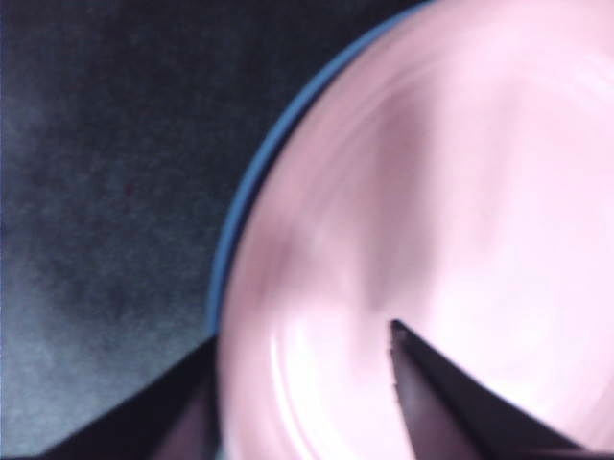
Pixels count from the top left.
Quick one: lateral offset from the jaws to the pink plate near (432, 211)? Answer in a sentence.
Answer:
It's 1.3 inches to the right.
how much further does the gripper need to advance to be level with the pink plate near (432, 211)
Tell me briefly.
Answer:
Something like 0.4 inches.
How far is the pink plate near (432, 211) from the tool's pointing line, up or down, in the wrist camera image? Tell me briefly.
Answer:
Looks like 1.3 inches up.
